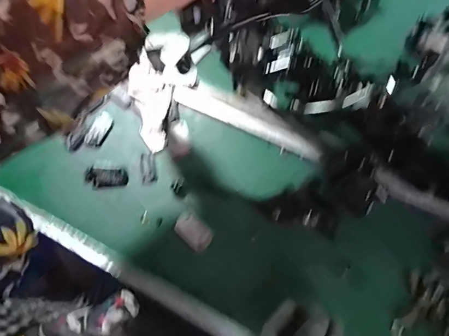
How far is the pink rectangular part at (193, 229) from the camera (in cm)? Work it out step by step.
Edge pixels: (179, 216), (208, 246)
True span ≈ 5.5 cm
Span in the image = √((208 − 179)² + (246 − 216)²) = 42 px
Focal length ≈ 320 px
Distance from the camera = focal length × true span / span in the image = 320 × 5.5 / 42 = 41.9 cm
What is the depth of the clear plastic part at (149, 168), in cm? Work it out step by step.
Edge pixels: (145, 152), (149, 184)
True span ≈ 4.6 cm
Span in the image = √((149 − 145)² + (184 − 152)²) = 32 px
Distance from the camera = focal length × true span / span in the image = 320 × 4.6 / 32 = 46.0 cm
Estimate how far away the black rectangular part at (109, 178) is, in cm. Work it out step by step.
Edge pixels: (84, 176), (128, 179)
True span ≈ 6.3 cm
Span in the image = √((128 − 84)² + (179 − 176)²) = 44 px
Distance from the camera = focal length × true span / span in the image = 320 × 6.3 / 44 = 45.8 cm
